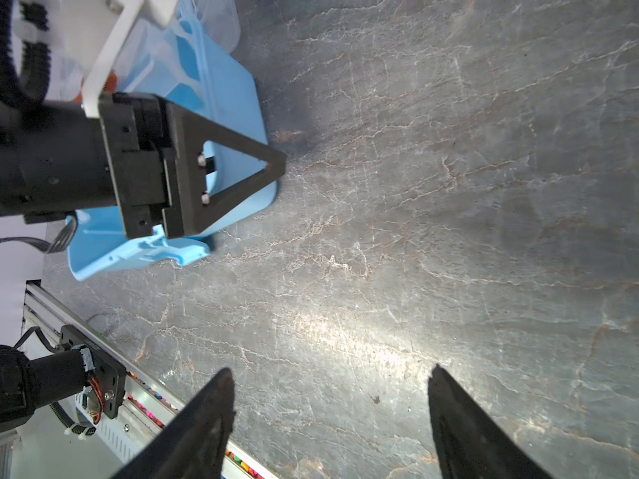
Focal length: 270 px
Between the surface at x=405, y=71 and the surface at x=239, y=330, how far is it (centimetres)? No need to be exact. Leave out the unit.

27

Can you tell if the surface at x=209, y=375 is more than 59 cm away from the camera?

no

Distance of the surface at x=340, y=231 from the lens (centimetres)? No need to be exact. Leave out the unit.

23

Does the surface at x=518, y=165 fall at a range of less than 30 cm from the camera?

yes

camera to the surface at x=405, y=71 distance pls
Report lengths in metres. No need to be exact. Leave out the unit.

0.20

